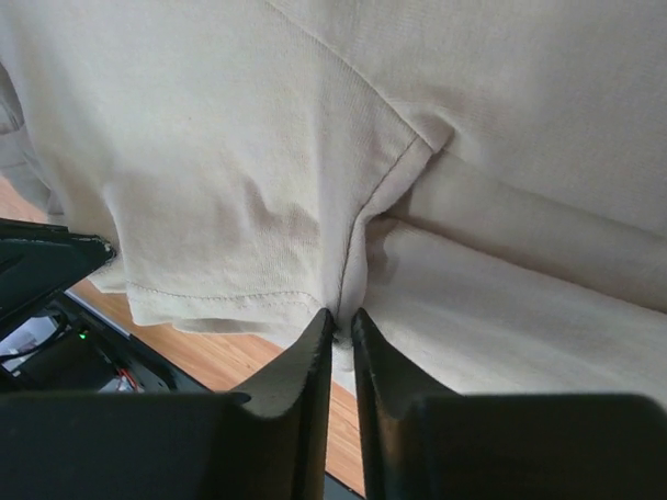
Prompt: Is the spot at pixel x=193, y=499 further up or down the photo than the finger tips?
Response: down

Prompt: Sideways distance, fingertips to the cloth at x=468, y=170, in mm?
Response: right: 30 millimetres

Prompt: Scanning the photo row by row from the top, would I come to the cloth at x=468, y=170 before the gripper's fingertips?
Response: yes

